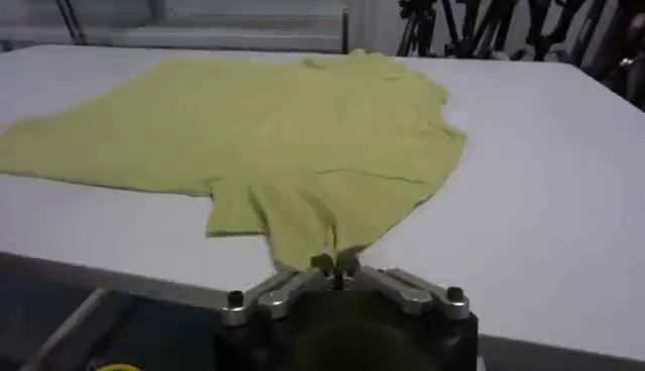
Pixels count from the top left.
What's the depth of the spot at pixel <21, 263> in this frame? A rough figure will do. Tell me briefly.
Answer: Looks like 253 mm.
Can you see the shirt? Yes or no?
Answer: yes
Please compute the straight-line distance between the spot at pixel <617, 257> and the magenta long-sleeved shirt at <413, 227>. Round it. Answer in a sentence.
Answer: I don't see a magenta long-sleeved shirt.
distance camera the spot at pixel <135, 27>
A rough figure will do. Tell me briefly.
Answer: Depth: 1355 mm.
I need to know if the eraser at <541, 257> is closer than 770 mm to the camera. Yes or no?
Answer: There isn't an eraser in this view.
